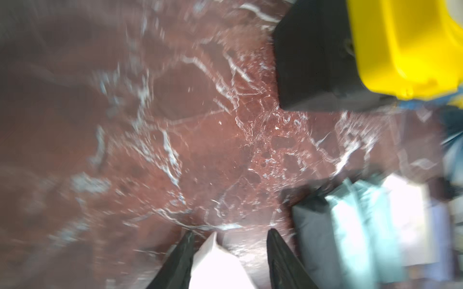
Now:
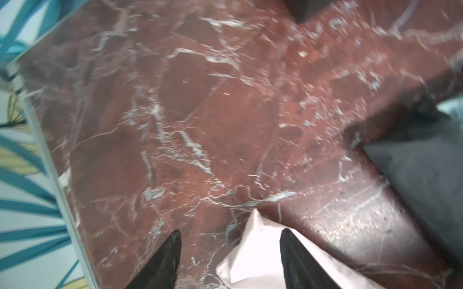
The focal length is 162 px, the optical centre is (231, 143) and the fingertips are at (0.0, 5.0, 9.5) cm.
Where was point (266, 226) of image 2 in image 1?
[219, 250]
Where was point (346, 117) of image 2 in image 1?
[285, 182]
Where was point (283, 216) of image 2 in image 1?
[225, 245]
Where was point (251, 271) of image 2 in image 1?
out of view
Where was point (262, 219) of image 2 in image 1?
[216, 243]
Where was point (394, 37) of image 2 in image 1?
[315, 147]
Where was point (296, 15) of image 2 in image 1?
[281, 102]
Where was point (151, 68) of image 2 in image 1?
[157, 53]
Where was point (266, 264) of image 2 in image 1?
out of view
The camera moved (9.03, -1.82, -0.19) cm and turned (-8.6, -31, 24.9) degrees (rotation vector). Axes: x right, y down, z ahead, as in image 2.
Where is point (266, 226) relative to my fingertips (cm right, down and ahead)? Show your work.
Same point in image 1: (219, 250)
Lens distortion: small
With the camera's turn undone = (219, 250) rotated by (8.6, 31, -24.9) degrees = (356, 209)
Shift in x = 356 - 266 = 90 px
Pixels from centre = 356 - 231 = 125 px
Depth = (focal length × move right - pixels from centre × move ahead) / shift = (162 × 9.03 - 125 × (-0.19)) / 90 = (1462.86 - (-23.75)) / 90 = 1486.61 / 90 = 16.5 cm
Right of the camera ≈ 3.6 cm
Down from the camera ≈ 7.9 cm
From the fingertips = (right, down, depth) - fingertips = (3.6, 7.9, 16.5) - (0.0, 5.0, 9.5) = (3.6, 2.9, 7.0) cm
Between the fingers? no
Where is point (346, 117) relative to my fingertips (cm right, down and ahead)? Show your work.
Same point in image 1: (285, 182)
Lens distortion: small
With the camera's turn undone = (285, 182) rotated by (8.6, 31, -24.9) degrees = (428, 106)
Shift in x = 428 - 346 = 82 px
Pixels from centre = 428 - 231 = 197 px
Depth = (focal length × move right - pixels from centre × move ahead) / shift = (162 × 9.03 - 197 × (-0.19)) / 82 = (1462.86 - (-37.43)) / 82 = 1500.29 / 82 = 18.3 cm
Right of the camera = (x - centre x) × depth / focal length = (346 - 231) × 18.3 / 162 = 13.0 cm
Down from the camera = (y - centre y) × depth / focal length = (117 - 143) × 18.3 / 162 = -2.9 cm
From the fingertips = (right, down, depth) - fingertips = (13.0, -2.9, 18.3) - (0.0, 5.0, 9.5) = (13.0, -7.9, 8.8) cm
Between the fingers? no
